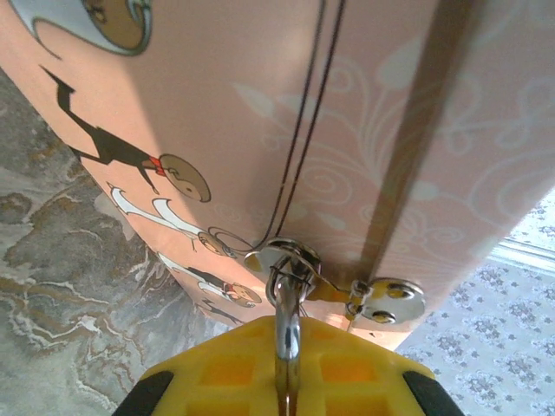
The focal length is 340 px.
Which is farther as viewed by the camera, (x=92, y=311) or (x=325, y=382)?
(x=92, y=311)

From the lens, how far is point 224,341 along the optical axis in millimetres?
76

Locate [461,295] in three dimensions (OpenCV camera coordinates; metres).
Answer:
(0.391, 0.188, 0.733)

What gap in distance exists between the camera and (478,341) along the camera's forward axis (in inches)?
26.83

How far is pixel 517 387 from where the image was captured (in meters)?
0.63

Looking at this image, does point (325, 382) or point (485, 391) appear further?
point (485, 391)

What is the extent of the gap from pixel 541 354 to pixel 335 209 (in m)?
0.83

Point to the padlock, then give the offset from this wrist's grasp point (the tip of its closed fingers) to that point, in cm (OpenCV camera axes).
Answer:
(287, 314), offset (0.0, -1.5, -2.8)

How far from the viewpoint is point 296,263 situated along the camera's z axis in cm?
7.2

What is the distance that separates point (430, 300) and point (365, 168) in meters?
0.04

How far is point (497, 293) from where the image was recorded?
0.73 metres

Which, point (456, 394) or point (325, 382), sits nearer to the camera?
point (325, 382)

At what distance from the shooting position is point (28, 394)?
8.5 centimetres

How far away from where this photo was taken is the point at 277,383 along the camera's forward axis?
0.197 ft

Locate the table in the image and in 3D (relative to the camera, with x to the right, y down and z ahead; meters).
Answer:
[52,286], at (-0.057, 0.019, 0.083)

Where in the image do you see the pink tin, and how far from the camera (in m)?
(347,130), 0.043 m

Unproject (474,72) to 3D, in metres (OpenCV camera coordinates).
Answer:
(0.019, -0.013, 0.033)

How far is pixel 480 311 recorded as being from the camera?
0.71 m

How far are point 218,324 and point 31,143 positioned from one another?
0.16 metres

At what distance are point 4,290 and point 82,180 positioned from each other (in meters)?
0.03
